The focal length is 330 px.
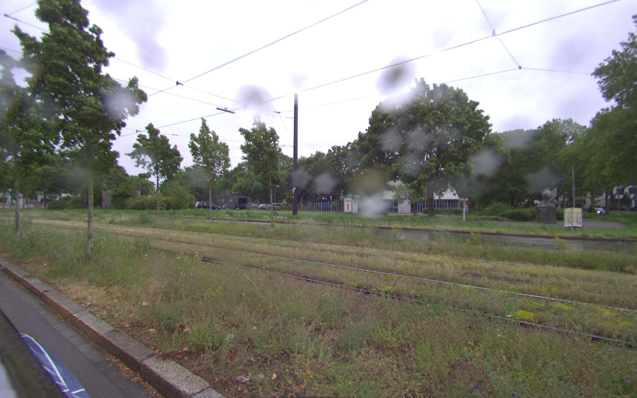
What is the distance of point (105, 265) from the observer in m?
7.04

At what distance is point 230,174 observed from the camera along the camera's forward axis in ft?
70.4

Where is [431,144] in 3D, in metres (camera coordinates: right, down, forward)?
(11.47, -5.04, 32.31)

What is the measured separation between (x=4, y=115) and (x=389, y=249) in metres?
14.4

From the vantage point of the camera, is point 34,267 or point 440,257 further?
point 440,257

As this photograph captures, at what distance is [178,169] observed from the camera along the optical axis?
24.2 meters

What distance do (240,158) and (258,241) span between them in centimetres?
578

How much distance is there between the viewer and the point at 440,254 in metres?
9.61

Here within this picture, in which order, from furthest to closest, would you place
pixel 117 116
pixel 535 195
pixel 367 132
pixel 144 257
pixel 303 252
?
pixel 535 195 → pixel 367 132 → pixel 303 252 → pixel 144 257 → pixel 117 116

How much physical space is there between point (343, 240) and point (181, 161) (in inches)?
683

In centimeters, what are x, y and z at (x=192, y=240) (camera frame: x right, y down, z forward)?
(-469, 160, 1283)

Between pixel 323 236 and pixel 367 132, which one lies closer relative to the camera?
pixel 323 236

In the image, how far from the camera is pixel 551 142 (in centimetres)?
6268

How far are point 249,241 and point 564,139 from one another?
240 feet

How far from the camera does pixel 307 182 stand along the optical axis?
2042 inches

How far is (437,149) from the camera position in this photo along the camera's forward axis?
30.3 meters

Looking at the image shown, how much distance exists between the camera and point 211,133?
21.0 meters

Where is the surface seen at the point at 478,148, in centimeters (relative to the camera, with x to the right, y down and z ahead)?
(1330, -390, 2675)

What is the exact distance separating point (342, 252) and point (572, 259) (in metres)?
5.76

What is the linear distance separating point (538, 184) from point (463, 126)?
26994 mm

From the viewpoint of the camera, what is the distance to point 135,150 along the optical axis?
2401 cm

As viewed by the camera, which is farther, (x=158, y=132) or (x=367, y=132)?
(x=367, y=132)

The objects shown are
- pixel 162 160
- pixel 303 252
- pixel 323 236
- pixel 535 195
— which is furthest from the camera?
pixel 535 195
